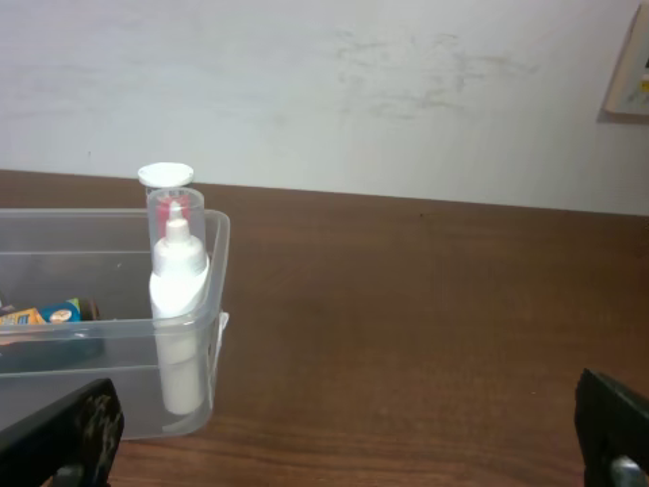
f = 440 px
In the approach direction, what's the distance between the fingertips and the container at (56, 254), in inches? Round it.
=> 8 in
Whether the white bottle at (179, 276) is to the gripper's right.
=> No
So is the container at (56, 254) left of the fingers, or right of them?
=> Left
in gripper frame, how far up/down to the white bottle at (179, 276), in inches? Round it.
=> Down 2 in
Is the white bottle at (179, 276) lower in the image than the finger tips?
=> No
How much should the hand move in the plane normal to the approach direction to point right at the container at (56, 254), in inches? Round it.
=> Left 8 in; down 3 in
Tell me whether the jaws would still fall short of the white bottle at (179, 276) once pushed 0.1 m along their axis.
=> Yes
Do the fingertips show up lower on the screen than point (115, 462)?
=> No
